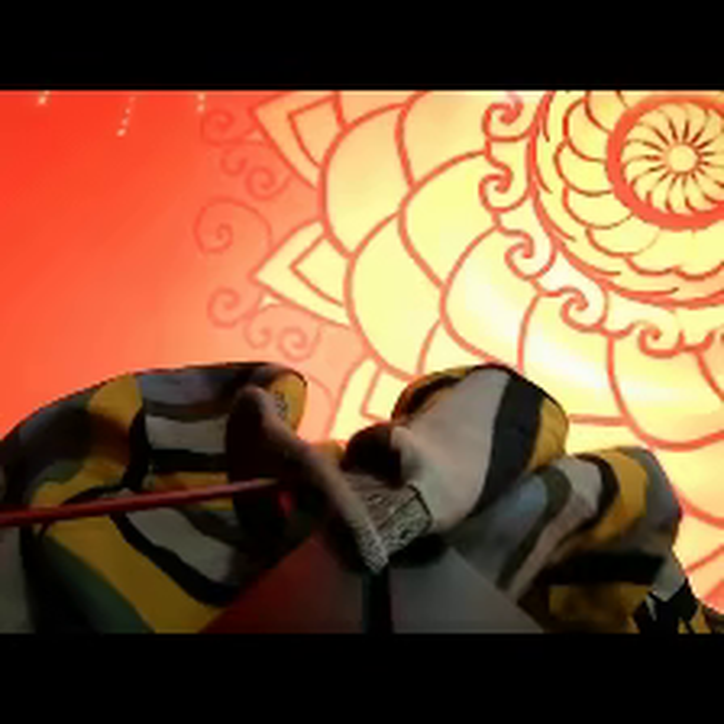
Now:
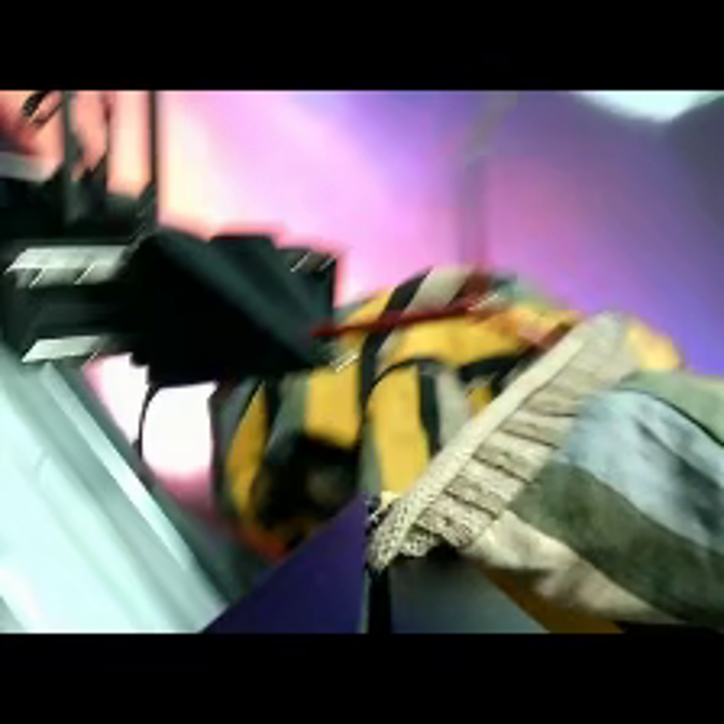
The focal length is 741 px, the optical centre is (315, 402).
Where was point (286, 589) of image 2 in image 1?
on the gripper
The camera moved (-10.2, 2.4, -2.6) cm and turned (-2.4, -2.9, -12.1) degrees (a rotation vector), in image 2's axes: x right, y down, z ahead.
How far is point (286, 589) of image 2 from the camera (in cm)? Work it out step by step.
Same point in image 1: it moves with the camera, so can't triangulate
Depth by eye ~ 11.4 cm
